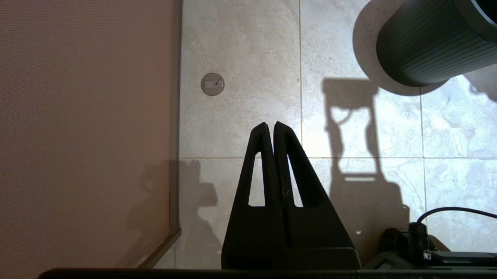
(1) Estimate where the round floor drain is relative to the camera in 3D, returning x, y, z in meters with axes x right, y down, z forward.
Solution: -0.081, -0.151, 0.630
